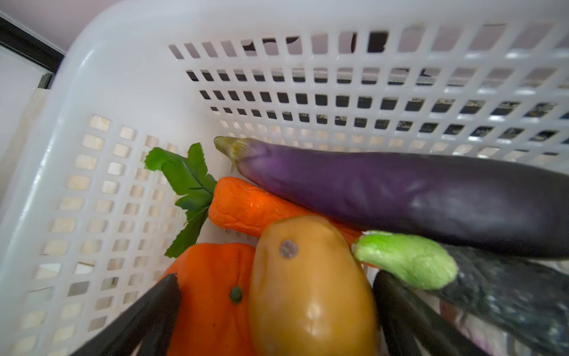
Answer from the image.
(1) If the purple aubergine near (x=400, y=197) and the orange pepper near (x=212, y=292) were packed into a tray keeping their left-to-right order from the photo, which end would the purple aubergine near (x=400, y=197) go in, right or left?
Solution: Right.
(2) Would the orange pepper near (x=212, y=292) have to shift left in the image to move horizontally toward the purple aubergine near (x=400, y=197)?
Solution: No.
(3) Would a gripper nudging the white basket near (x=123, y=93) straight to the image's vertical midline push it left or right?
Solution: Right.
